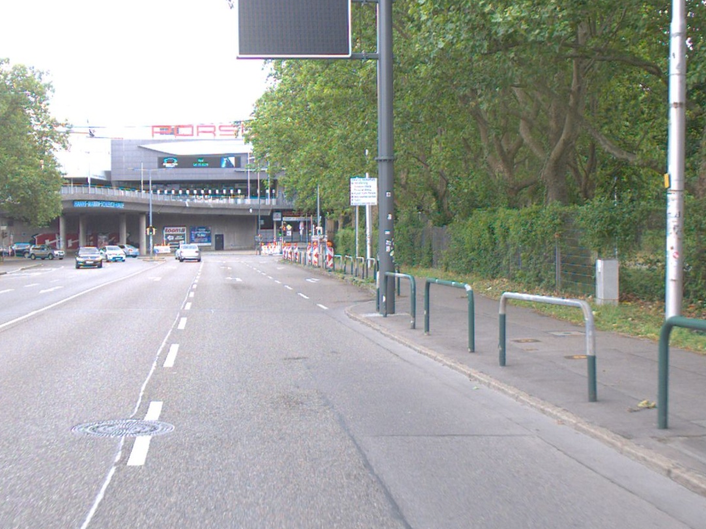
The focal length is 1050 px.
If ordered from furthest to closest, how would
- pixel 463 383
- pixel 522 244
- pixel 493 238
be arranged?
pixel 493 238, pixel 522 244, pixel 463 383

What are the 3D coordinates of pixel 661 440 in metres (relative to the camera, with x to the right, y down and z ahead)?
(2.32, 1.27, 8.12)

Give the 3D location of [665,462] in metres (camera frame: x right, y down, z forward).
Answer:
(2.15, 1.30, 7.44)

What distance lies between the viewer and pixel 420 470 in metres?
7.45

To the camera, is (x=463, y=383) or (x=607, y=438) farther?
(x=463, y=383)

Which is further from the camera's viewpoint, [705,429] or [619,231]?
[619,231]

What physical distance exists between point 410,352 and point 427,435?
6.74 metres

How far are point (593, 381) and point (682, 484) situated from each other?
14.0 feet

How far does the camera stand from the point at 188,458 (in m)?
7.58

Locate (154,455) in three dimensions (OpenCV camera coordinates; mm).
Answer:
(-1469, 1342, 7703)

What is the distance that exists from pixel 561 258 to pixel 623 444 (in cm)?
1885

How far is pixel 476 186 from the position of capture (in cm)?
4267

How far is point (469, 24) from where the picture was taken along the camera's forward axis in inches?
710

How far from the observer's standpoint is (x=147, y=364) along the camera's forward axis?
13516 millimetres

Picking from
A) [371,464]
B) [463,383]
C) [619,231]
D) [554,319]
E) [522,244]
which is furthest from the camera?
[522,244]

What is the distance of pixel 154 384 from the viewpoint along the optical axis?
11.6 metres

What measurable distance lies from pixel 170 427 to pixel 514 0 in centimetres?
1181

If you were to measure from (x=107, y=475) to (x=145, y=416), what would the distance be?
2351 mm

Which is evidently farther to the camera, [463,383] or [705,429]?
[463,383]

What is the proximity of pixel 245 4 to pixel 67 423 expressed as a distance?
14.3m

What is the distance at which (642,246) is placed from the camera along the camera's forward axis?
906 inches

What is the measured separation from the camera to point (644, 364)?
12.7 metres

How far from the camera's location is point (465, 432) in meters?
9.00
